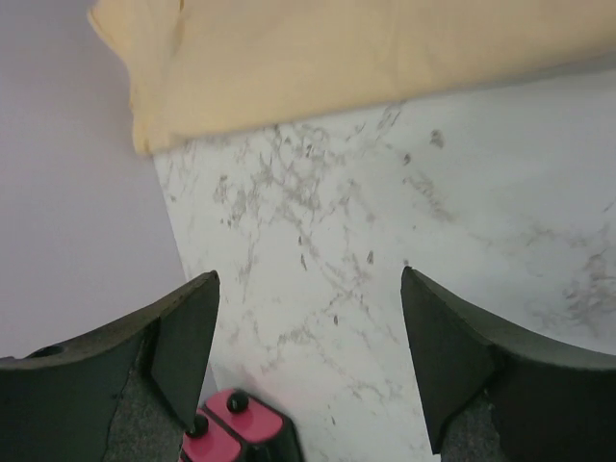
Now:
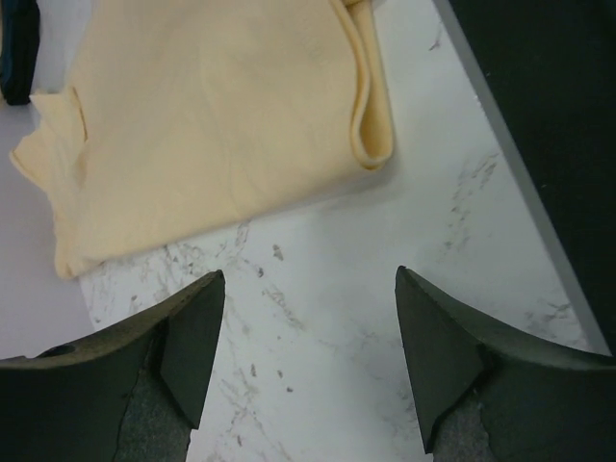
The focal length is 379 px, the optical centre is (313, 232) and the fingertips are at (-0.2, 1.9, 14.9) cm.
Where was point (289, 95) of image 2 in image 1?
out of view
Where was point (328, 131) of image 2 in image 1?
out of view
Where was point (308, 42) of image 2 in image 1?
out of view
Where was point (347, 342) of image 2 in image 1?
[509, 237]
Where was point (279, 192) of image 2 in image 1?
[475, 68]
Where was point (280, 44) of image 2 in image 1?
out of view
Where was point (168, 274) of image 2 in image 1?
[275, 156]
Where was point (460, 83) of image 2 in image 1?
out of view
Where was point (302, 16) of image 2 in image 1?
out of view
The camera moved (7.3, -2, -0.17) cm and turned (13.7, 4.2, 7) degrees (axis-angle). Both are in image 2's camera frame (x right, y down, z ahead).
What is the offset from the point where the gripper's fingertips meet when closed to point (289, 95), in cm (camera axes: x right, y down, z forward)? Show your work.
Match in image 1: out of view, so can't triangulate
Depth ≈ 18.5 cm
Right of the camera = (x - centre x) · depth / focal length = (289 - 313) · 18.5 / 379 = -1.2 cm
Down from the camera = (y - centre y) · depth / focal length = (95 - 232) · 18.5 / 379 = -6.7 cm
Offset = (right, down, depth) - fingertips = (-1.2, -6.7, 18.5) - (-0.2, 1.9, 14.9) = (-1.0, -8.6, 3.6) cm
Between the fingers? no
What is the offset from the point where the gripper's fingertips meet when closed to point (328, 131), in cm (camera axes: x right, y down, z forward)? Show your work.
Match in image 1: out of view, so can't triangulate
Depth ≈ 16.4 cm
Right of the camera = (x - centre x) · depth / focal length = (328 - 313) · 16.4 / 379 = 0.6 cm
Down from the camera = (y - centre y) · depth / focal length = (131 - 232) · 16.4 / 379 = -4.4 cm
Offset = (right, down, depth) - fingertips = (0.6, -4.4, 16.4) - (-0.2, 1.9, 14.9) = (0.8, -6.3, 1.5) cm
Between the fingers? no
